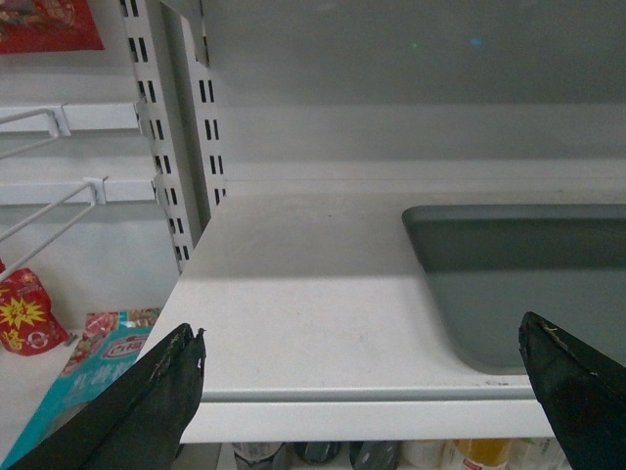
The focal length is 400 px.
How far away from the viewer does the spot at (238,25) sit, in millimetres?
468 mm.
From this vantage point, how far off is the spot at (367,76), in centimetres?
50.0 cm.
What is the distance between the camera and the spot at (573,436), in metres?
0.082 m.
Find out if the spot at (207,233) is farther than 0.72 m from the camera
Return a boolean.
False
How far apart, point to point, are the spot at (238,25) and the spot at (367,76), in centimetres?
16.7 cm.
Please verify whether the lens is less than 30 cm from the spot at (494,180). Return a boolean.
False
